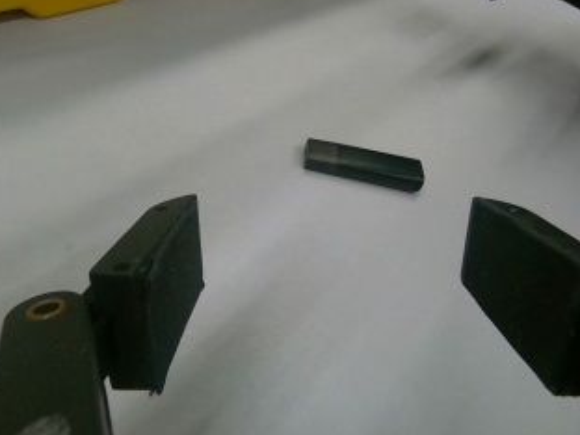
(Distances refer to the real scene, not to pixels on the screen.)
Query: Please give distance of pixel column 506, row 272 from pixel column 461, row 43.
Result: 0.304 meters
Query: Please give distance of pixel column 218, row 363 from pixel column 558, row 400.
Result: 0.138 meters
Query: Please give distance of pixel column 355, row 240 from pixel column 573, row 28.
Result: 0.404 meters
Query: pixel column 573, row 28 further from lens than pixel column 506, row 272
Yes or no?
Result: Yes
